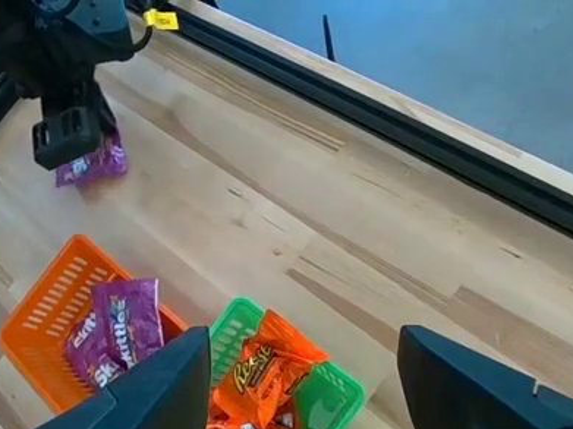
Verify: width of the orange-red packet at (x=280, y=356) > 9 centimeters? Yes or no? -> no
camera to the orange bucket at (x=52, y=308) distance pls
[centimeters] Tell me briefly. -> The depth is 41.5 centimeters.
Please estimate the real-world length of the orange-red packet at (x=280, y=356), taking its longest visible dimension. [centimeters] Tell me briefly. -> Around 7.6 centimeters long.
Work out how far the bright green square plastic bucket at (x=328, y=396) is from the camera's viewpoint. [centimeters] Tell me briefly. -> I'd say 34.2 centimeters.
